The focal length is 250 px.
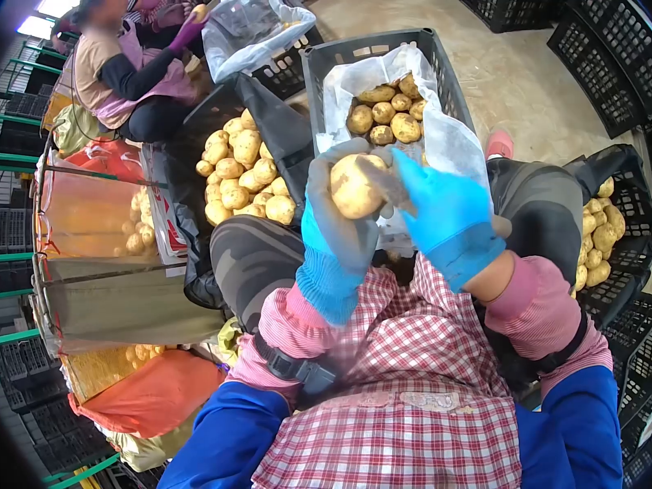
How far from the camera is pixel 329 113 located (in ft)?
1.698

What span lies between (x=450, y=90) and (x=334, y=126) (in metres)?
0.277

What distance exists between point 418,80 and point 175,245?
0.725 meters

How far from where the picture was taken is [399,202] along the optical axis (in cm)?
22.9

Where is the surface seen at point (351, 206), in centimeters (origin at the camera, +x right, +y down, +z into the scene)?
(2.3, -3.5, 22.6)

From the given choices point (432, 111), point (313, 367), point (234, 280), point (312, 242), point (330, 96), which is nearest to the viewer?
point (312, 242)

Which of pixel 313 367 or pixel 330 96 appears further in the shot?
pixel 330 96

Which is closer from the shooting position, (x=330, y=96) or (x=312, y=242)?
(x=312, y=242)

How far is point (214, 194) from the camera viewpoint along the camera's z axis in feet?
2.265

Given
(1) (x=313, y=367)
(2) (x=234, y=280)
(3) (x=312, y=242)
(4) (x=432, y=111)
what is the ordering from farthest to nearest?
(4) (x=432, y=111), (2) (x=234, y=280), (1) (x=313, y=367), (3) (x=312, y=242)

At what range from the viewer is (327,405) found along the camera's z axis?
22.4cm

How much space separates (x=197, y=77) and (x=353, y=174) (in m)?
1.213

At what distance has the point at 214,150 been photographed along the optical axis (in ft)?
2.111

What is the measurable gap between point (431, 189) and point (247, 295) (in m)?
0.271

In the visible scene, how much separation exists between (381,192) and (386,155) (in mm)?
44

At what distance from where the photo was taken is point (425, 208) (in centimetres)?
20.5

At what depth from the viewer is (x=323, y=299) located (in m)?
0.248

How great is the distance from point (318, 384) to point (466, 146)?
0.477 metres

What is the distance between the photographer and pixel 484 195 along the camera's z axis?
7.84 inches

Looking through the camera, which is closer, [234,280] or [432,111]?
[234,280]

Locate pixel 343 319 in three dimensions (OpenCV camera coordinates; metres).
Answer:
(0.019, 0.081, 0.265)

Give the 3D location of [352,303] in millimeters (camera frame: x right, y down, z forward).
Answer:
(30, 67, 276)

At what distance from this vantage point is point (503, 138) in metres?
0.577
